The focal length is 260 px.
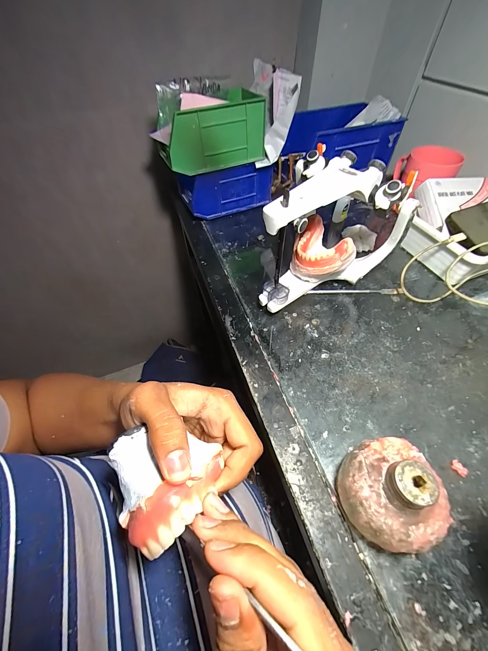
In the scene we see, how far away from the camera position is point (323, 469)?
0.253 m

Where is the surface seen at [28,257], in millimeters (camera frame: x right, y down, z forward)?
(-604, -190, 728)

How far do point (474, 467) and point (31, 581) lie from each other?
358mm

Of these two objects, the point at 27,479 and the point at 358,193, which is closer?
the point at 27,479

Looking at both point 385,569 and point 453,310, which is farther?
point 453,310

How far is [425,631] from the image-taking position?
0.186 meters

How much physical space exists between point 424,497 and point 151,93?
66.6 centimetres

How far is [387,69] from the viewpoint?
0.561 meters

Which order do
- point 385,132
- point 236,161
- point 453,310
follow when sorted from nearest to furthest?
point 453,310 → point 236,161 → point 385,132

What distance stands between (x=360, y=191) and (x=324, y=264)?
0.287ft

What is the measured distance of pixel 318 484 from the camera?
24.4cm

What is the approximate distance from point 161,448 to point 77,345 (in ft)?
3.087

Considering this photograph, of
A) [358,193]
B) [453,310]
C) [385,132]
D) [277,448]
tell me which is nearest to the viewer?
[277,448]

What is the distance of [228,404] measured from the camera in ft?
0.686

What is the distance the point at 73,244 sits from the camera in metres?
0.728

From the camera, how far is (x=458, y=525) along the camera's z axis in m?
0.221

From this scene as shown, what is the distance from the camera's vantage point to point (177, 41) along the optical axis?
459 millimetres

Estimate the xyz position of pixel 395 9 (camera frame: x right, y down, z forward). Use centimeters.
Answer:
(28.6, -59.5, 49.0)

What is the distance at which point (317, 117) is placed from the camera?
52.8 centimetres

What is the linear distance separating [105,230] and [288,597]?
801mm

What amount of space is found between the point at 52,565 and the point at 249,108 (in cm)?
54.6

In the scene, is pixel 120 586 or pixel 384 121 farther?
pixel 384 121

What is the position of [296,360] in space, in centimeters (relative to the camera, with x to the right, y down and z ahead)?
(6.5, 4.3, 32.1)
